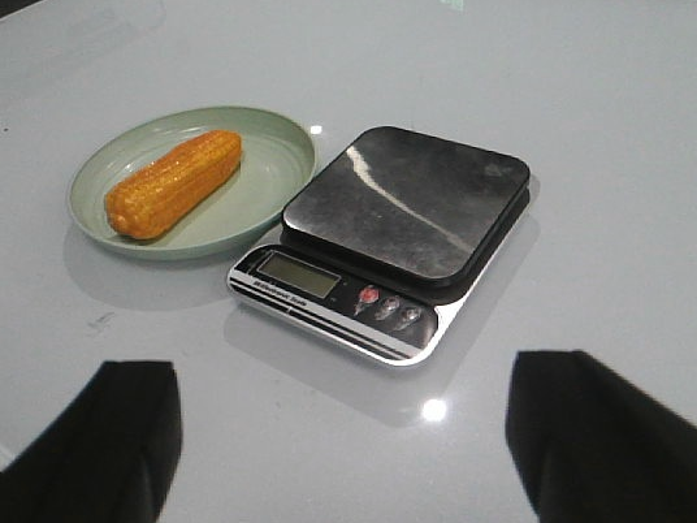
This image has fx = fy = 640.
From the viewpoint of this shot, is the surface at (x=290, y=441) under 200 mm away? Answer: nope
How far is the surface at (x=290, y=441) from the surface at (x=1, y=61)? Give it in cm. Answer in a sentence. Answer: The straight-line distance between the surface at (x=290, y=441) and the surface at (x=1, y=61) is 66 cm.
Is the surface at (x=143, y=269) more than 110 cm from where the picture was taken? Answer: nope
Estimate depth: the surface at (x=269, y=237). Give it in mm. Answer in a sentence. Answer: The z-distance from the camera to the surface at (x=269, y=237) is 441 mm.
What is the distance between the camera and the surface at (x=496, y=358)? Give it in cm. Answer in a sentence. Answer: The surface at (x=496, y=358) has a depth from the camera of 38 cm.
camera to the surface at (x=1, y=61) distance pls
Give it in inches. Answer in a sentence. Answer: The estimated depth of the surface at (x=1, y=61) from the camera is 30 in.
